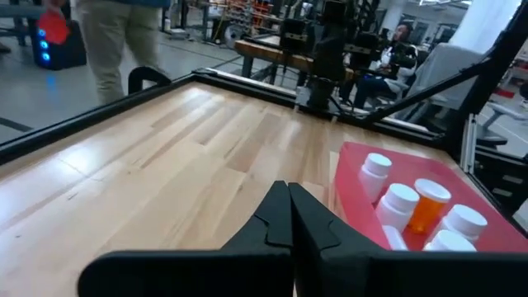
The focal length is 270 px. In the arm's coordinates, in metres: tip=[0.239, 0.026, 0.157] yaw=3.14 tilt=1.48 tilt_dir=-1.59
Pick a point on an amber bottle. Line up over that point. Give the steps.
Amber bottle: pixel (427, 205)
Where the gripper would land: below the image
Gap right in the image ~ 0.234 m
Gap up in the image ~ 0.199 m
Image right, in the arm's axes = (cos(yaw), sin(yaw)) = (cos(3.14), sin(3.14)) = (-1.000, 0.002)
Image up, in the arm's axes = (-sin(yaw), cos(yaw)) = (-0.002, -1.000)
Move = gap right * image right + gap up * image up = 0.234 * (-1.000, 0.002) + 0.199 * (-0.002, -1.000) = (-0.234, -0.199) m
Goal = tip + move = (0.239, 0.026) + (-0.234, -0.199) = (0.005, -0.173) m
Distance to move = sqrt((-0.234)**2 + (-0.199)**2) = 0.307 m
Lined up to begin with (within 0.02 m)? 0.307 >= 0.02, so no
